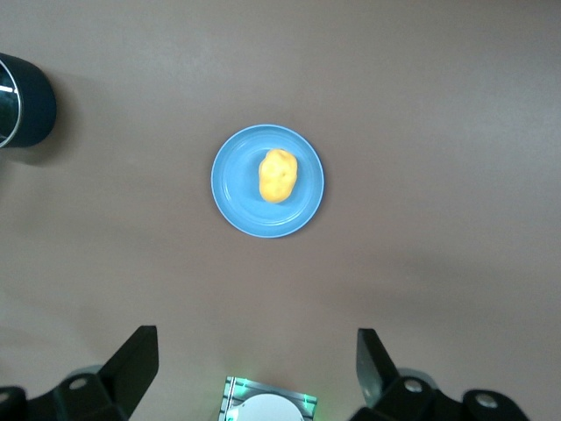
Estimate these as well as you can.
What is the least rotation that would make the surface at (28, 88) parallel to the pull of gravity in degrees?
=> 1
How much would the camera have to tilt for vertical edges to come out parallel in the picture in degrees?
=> 77
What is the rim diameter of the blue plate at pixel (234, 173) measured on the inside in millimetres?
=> 186
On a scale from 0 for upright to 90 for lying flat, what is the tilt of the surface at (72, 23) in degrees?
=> 90
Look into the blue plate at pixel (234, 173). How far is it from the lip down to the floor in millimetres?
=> 13
